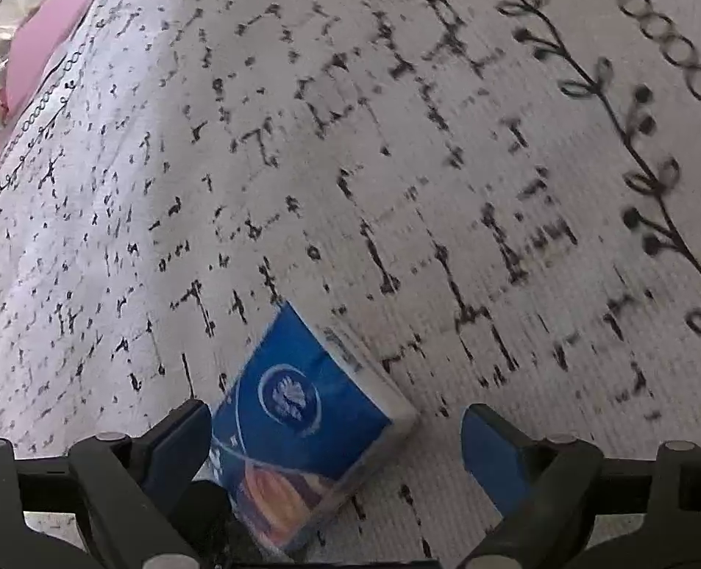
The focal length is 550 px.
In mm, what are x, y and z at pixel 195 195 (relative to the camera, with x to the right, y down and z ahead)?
(-69, -40, 236)

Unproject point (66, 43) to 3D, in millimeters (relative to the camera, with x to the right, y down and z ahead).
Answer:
(-270, -231, 439)

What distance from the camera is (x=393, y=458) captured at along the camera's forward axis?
15.8cm

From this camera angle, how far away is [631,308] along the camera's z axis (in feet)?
0.409

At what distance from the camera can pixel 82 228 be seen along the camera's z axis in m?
0.331

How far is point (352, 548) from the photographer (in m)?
0.160

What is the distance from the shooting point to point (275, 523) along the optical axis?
15.5 cm

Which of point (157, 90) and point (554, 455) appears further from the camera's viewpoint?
point (157, 90)

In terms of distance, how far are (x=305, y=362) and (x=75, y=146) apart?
31.7 cm

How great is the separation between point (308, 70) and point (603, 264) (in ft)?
0.446

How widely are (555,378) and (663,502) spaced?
6.9 centimetres

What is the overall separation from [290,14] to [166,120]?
9.0cm

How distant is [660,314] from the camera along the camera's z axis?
4.72 inches

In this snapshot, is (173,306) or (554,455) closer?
(554,455)

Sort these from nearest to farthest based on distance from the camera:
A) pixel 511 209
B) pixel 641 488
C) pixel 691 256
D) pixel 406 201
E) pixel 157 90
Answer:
pixel 641 488 < pixel 691 256 < pixel 511 209 < pixel 406 201 < pixel 157 90

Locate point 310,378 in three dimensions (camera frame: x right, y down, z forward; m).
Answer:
(-0.011, 0.026, 0.151)

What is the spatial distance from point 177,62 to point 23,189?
261 millimetres

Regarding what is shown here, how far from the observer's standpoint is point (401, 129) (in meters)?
0.175

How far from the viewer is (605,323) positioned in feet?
0.421

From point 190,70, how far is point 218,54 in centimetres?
2.2

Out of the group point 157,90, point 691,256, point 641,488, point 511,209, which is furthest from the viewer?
point 157,90

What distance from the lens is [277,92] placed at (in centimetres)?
21.3

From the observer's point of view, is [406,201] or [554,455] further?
[406,201]
